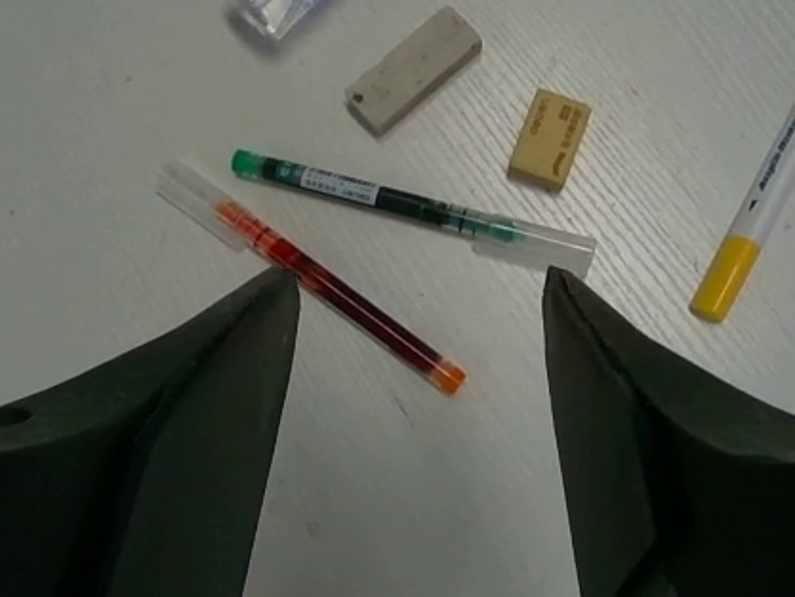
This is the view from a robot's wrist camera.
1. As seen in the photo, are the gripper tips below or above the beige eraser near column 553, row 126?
The gripper tips appear below the beige eraser near column 553, row 126 in the photo.
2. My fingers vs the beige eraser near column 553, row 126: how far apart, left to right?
Just about 4.4 cm to the right.
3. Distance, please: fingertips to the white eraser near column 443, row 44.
Around 16.1 cm, I'd say.
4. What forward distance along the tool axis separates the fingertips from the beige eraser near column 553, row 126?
The beige eraser near column 553, row 126 is 11.6 cm ahead.
